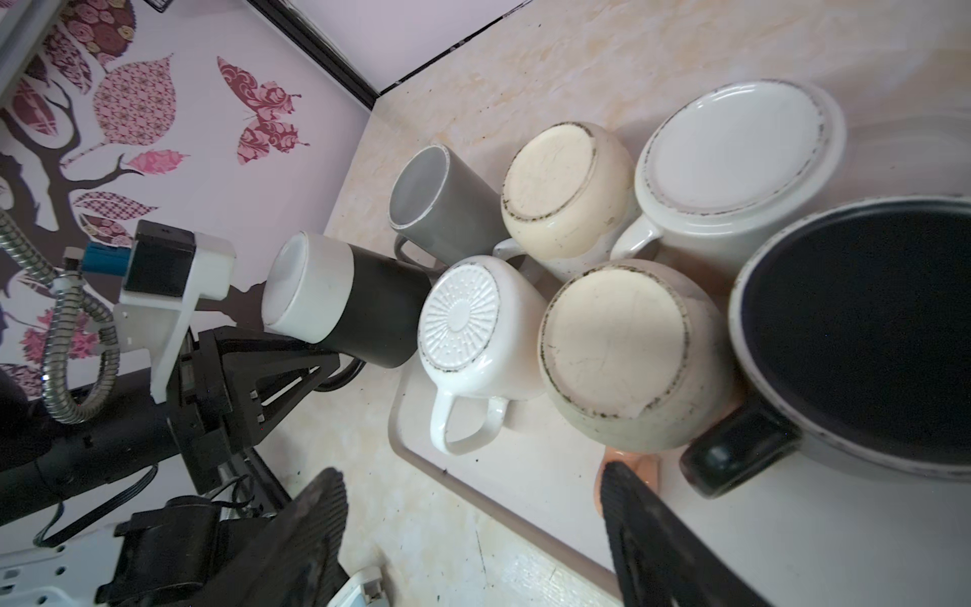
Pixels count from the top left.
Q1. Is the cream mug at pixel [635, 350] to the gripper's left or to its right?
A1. right

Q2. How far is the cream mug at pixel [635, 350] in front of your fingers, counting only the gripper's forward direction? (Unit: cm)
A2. 5.8

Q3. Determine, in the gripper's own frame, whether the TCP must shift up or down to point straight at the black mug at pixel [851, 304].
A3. up

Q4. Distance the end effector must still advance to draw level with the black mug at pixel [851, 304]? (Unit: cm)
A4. 3.1

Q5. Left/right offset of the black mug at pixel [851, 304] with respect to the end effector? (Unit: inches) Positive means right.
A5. 4.8

